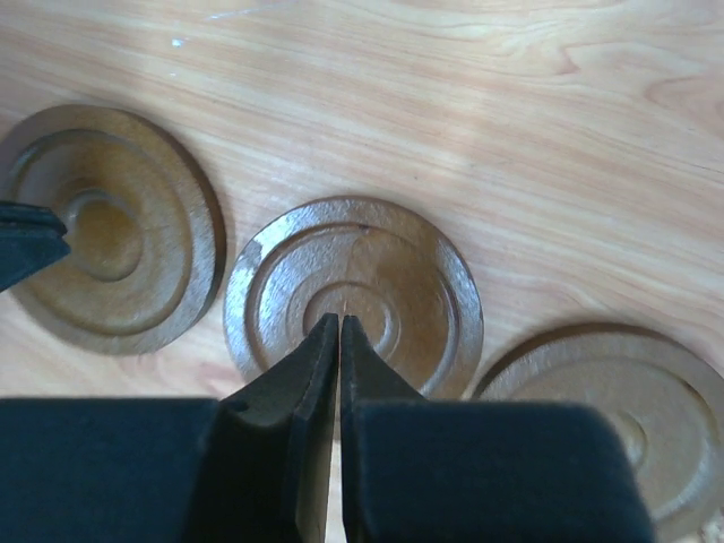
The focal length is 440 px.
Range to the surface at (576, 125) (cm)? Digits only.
15.9

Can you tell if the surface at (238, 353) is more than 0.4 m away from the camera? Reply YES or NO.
NO

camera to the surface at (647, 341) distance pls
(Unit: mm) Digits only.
166

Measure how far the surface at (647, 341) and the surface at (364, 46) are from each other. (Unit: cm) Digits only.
15.4

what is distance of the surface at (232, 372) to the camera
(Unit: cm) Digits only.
20.9

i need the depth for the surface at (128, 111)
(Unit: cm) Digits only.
18.2

